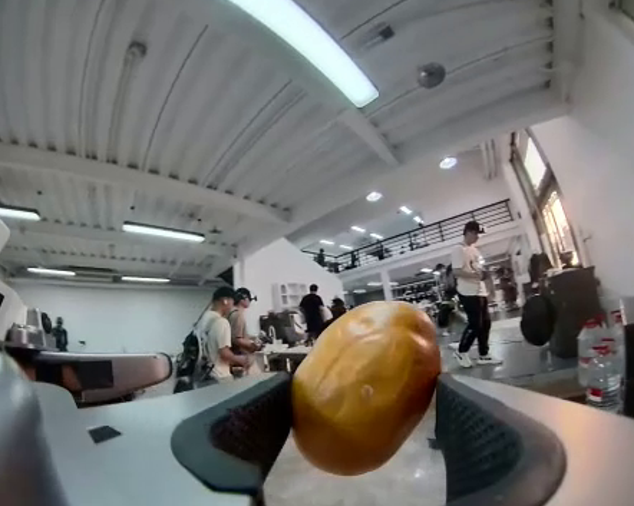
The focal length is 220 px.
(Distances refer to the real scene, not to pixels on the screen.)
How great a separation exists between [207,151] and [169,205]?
1222 millimetres

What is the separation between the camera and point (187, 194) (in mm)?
2439

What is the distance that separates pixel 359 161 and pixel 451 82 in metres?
1.39

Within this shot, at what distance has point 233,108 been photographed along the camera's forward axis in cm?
164.6

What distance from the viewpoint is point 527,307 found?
4.870 ft

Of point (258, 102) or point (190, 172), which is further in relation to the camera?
point (190, 172)

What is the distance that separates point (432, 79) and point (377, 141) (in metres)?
0.93

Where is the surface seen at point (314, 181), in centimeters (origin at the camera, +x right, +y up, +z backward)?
(-4.5, 98.6, -295.9)

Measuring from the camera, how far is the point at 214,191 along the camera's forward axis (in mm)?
2710

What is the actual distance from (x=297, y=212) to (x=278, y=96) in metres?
2.02

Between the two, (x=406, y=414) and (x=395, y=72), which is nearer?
(x=406, y=414)

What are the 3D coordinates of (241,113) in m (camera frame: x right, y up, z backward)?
(-0.680, 1.192, -1.726)

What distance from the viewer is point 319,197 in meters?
3.24

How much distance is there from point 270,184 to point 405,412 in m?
3.02

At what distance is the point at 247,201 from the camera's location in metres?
3.08

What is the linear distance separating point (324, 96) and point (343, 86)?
1.084 ft

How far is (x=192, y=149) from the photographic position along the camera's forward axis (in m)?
1.99

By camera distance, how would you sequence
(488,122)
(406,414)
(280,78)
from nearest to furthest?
(406,414)
(280,78)
(488,122)

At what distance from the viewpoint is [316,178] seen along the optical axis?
9.465ft

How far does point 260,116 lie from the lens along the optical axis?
179.5 centimetres

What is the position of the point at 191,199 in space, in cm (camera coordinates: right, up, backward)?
(-152.8, 64.5, -252.6)

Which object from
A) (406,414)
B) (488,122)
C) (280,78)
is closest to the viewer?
(406,414)

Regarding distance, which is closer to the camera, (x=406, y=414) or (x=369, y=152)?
(x=406, y=414)
